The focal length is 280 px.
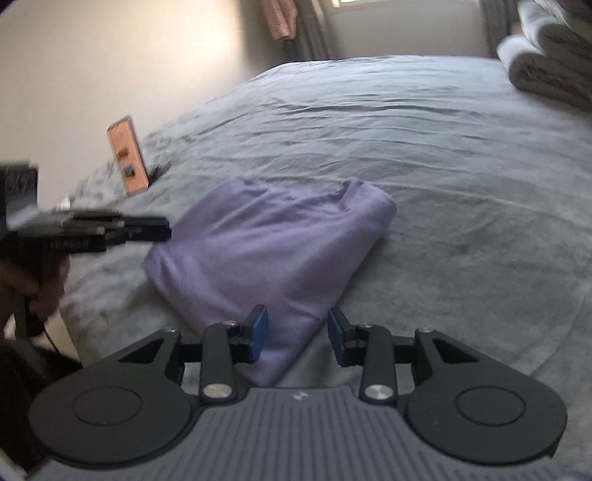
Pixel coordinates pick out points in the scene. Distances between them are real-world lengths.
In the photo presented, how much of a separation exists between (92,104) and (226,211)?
5.846 ft

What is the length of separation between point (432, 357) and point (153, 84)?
2125 mm

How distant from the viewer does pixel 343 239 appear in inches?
7.53

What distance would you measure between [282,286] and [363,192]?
0.357 feet

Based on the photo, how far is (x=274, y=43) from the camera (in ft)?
7.109

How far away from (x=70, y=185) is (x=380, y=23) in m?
2.698

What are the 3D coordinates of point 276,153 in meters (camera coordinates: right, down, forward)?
(-0.035, -0.143, 0.410)

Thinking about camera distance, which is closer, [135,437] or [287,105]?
[135,437]

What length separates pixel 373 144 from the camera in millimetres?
349

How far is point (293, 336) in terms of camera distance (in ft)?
0.525

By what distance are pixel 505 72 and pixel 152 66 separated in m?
2.053

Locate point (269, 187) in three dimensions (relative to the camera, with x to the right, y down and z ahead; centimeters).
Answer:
(-3.1, -6.2, 28.7)

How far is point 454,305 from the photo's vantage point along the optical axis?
5.87 inches

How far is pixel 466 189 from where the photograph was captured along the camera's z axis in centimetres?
23.1

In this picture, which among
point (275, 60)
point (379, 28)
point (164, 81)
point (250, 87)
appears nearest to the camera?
point (250, 87)

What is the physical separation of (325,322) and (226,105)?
3.380 feet

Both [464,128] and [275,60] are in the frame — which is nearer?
[464,128]

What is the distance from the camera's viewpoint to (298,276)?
17.7 cm

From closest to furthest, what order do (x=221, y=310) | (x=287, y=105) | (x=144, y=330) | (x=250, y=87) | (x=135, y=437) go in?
1. (x=135, y=437)
2. (x=221, y=310)
3. (x=144, y=330)
4. (x=287, y=105)
5. (x=250, y=87)

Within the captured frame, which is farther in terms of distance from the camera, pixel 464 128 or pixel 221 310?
pixel 464 128

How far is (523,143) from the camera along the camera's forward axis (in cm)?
27.1

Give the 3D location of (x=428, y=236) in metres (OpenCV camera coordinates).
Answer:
(0.103, -0.007, 0.203)

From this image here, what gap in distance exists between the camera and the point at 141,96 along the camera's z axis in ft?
4.800
